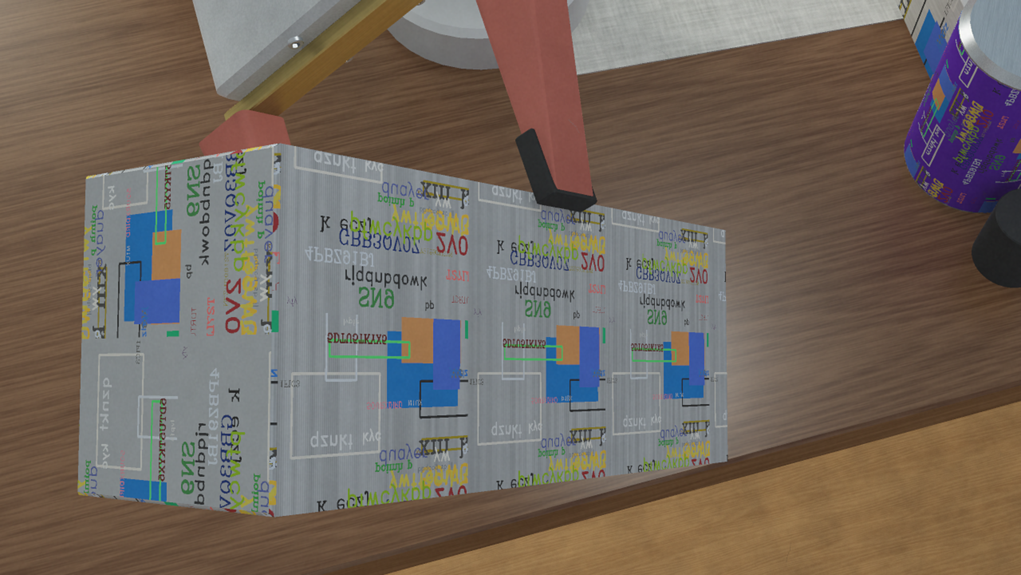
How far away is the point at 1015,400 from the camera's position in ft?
2.08

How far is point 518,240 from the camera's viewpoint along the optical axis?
1.008 feet

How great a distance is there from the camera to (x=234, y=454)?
248 millimetres

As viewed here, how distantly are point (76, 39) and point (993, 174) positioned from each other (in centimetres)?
53.9

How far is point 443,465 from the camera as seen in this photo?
28.1 centimetres

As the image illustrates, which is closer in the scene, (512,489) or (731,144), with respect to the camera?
(512,489)

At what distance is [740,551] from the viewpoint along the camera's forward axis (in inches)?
52.46

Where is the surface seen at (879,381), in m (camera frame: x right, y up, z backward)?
(0.189, -0.048, -0.616)

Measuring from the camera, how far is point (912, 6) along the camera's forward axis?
72.2cm

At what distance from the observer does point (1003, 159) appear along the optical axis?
2.029 feet

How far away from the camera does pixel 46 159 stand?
2.275ft

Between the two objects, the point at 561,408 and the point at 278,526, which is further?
the point at 278,526

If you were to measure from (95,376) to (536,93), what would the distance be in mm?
130

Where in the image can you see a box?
[383,336]

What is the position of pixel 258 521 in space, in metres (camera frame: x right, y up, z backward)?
(-0.122, -0.113, -0.582)

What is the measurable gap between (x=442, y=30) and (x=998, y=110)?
30.4 centimetres

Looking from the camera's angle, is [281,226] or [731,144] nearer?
[281,226]

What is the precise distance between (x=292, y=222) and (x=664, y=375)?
0.15 meters
